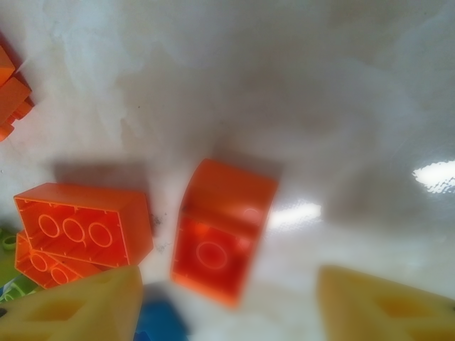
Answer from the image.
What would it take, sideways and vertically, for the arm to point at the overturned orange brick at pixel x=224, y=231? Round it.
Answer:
0 centimetres left, 1 centimetre up
